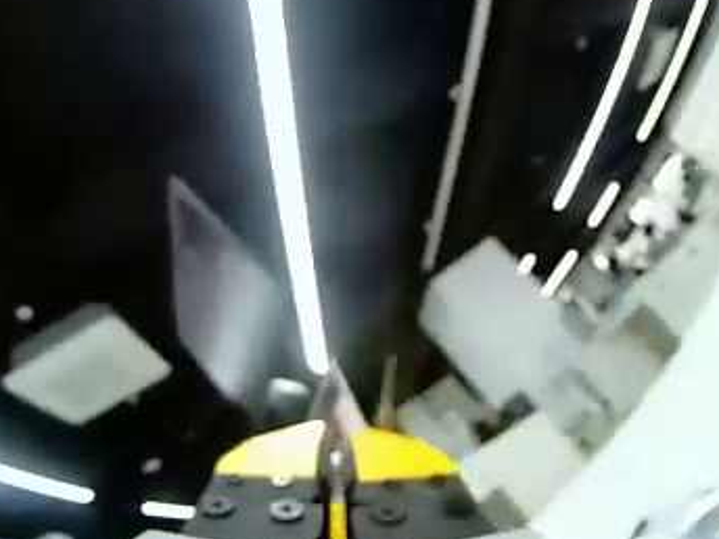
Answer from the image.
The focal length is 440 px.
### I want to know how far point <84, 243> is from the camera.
2172 millimeters.

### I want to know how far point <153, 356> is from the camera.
2853 millimeters.

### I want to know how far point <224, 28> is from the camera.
1838 millimeters.

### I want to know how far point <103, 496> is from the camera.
4018 millimeters.

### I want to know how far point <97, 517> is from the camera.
4110 millimeters.

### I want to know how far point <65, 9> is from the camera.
1312 millimeters.

